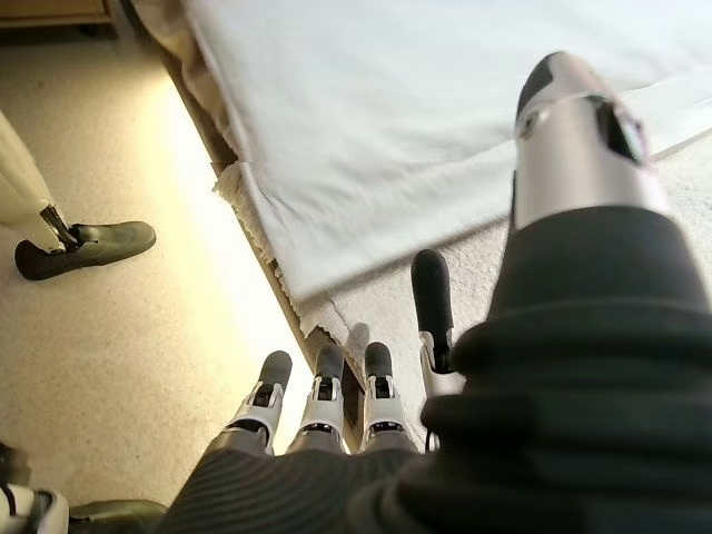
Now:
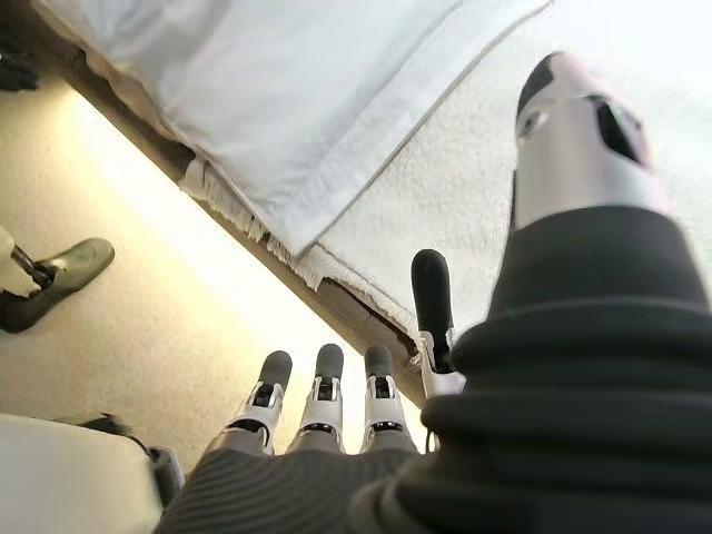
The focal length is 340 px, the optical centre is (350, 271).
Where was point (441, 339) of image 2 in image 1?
on the gripper
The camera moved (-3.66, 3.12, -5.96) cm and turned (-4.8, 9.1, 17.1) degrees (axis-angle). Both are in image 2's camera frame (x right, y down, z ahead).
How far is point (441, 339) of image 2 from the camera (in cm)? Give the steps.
Match in image 1: it moves with the camera, so can't triangulate
Depth ≈ 10.7 cm
